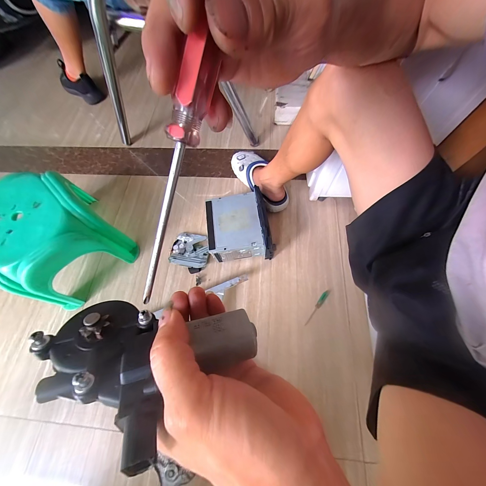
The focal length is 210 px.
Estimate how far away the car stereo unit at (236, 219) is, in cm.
65.6
